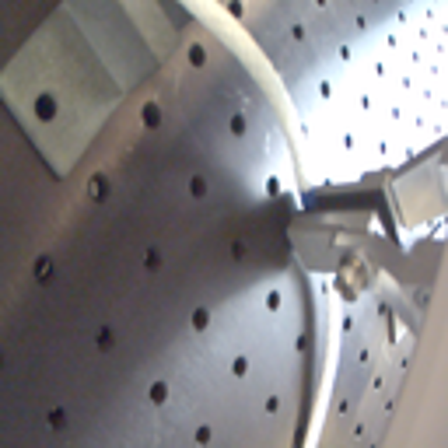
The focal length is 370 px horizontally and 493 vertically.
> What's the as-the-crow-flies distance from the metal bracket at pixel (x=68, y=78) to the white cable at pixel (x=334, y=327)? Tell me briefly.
Estimated: 0.136 m.
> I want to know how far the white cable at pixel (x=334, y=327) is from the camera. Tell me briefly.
0.165 m, roughly.
